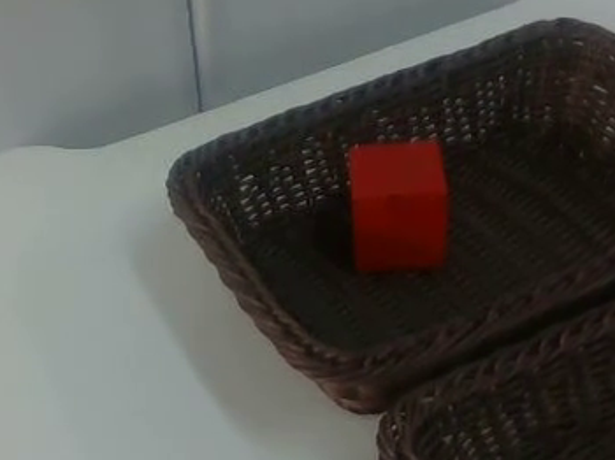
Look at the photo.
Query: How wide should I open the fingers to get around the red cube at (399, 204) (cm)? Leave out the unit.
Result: 5.0
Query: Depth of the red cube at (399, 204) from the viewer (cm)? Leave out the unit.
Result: 55.7
